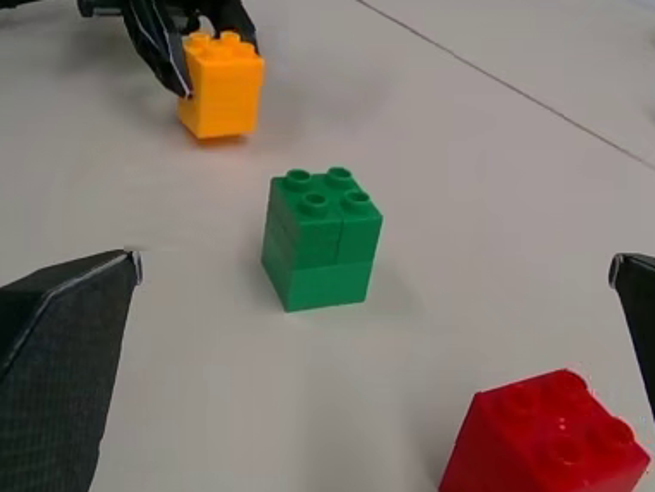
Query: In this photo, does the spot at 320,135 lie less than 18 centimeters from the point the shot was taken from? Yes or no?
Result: no
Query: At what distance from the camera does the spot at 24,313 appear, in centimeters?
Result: Maybe 7.0 centimeters.
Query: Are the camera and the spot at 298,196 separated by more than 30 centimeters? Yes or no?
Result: no
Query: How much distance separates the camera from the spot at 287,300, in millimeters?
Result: It's 237 millimeters away.
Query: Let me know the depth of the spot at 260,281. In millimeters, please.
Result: Around 254 millimeters.
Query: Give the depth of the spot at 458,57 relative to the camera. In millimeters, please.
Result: Looks like 508 millimeters.
